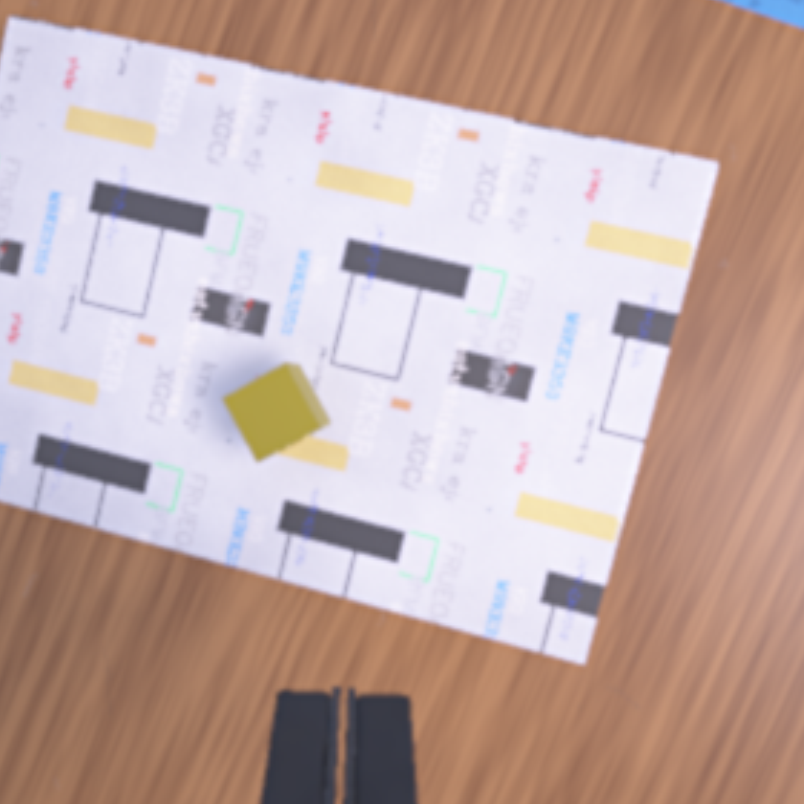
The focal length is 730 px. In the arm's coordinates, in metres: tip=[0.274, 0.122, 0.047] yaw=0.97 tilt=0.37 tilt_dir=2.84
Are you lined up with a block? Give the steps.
Block: pixel (277, 412)
Where the gripper would land: (378, 602)
Gap right in the picture ≈ -0.025 m
Gap up in the picture ≈ 0.051 m
Picture right, in the arm's axes = (cos(yaw), sin(yaw)) = (cos(0.97), sin(0.97)) = (0.565, 0.825)
Picture up, in the arm's axes = (-sin(yaw), cos(yaw)) = (-0.825, 0.565)
Move = gap right × picture right + gap up × picture up = -0.025 × (0.565, 0.825) + 0.051 × (-0.825, 0.565) = (-0.056, 0.008) m
New position = tip + move = (0.274, 0.122) + (-0.056, 0.008) = (0.218, 0.130) m
Distance to move = √((-0.056)² + 0.008²) = 0.057 m
Lined up (within 0.02 m)? 0.057 ≥ 0.02, so no
